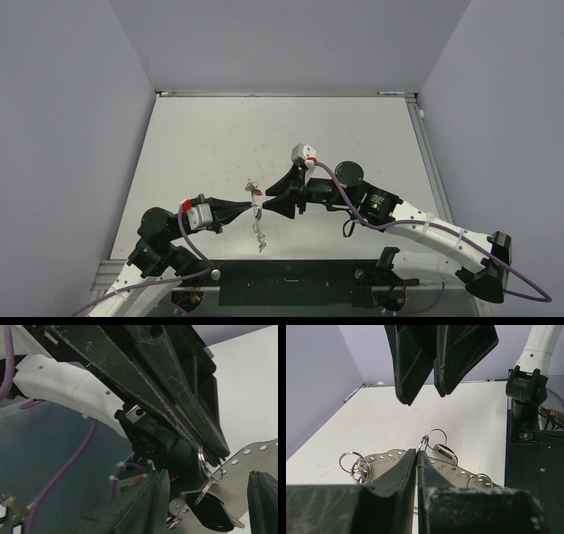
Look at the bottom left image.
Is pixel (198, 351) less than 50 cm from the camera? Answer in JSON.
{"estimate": true}

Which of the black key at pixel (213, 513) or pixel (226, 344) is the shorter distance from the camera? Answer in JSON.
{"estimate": "black key at pixel (213, 513)"}

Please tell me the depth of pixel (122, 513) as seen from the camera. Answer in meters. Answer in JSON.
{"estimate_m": 0.096}

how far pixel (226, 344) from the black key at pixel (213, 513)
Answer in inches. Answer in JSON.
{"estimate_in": 21.3}

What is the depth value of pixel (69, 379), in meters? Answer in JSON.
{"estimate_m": 0.506}

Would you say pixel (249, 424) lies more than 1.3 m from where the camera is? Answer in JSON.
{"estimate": false}

